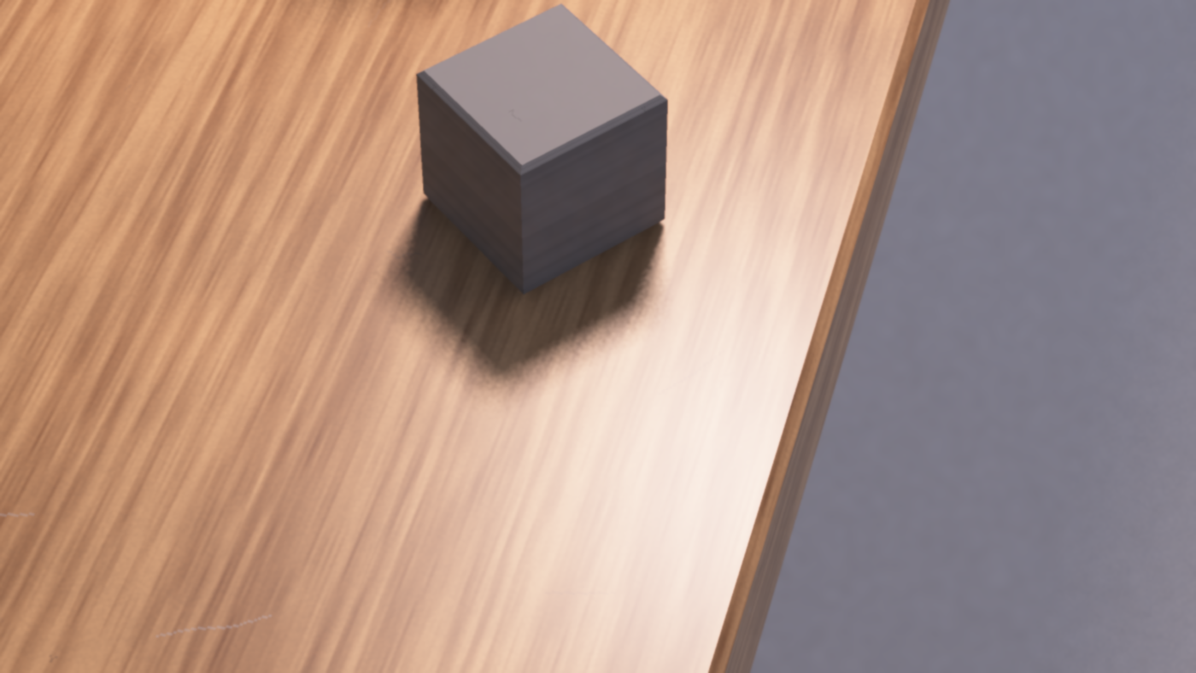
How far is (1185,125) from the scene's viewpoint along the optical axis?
1.578 meters

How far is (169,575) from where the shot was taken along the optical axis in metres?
0.416

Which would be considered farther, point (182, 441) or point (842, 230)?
point (842, 230)

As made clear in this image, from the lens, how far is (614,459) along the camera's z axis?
0.430m

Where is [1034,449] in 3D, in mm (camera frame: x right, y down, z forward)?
(212, 55, 1424)

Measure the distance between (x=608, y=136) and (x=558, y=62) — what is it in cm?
1.6

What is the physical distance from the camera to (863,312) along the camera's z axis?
1485mm

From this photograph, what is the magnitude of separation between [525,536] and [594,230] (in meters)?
0.056

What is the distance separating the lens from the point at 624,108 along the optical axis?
441mm

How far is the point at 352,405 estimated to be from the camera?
0.437 m

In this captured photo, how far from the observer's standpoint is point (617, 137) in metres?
0.441

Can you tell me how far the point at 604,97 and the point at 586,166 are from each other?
0.011m

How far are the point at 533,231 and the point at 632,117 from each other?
23 millimetres

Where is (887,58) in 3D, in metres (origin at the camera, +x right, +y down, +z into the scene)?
(0.048, -0.046, 0.489)

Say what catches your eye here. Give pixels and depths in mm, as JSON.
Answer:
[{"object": "cube", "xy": [542, 147], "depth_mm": 435}]

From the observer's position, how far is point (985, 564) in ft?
4.514
